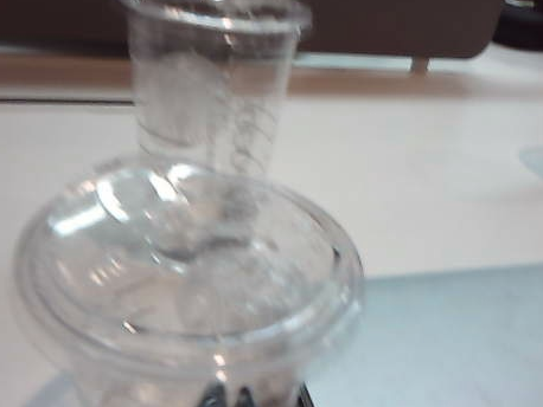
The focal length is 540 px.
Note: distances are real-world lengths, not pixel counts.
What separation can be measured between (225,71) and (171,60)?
25mm

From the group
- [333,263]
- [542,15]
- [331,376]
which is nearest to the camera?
[331,376]

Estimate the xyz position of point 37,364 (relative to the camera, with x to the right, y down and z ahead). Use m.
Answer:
(-0.107, 0.074, 0.252)

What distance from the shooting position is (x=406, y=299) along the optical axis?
11.39 inches

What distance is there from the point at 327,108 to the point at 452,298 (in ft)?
1.151

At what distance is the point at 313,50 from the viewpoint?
2.268ft

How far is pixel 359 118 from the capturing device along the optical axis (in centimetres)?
58.9

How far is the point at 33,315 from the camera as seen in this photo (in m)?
0.268

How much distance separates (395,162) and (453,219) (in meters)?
0.099

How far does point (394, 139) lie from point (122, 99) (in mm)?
278

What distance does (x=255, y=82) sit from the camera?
25.8cm

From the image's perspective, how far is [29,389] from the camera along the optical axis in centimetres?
24.0

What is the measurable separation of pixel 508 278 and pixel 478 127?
1.140ft

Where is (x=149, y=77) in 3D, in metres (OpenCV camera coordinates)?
(-0.059, -0.061, 0.260)

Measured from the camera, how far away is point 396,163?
501mm

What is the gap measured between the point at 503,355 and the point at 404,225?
154 mm

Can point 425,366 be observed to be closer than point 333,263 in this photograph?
Yes

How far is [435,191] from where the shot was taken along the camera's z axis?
463 mm

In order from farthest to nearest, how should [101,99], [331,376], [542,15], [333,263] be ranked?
[542,15] > [101,99] > [333,263] > [331,376]

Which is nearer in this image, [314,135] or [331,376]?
[331,376]

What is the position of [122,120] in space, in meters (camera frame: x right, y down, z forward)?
(-0.136, -0.077, 0.494)

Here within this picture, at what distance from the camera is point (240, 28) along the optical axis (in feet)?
0.759

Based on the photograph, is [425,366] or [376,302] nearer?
[425,366]
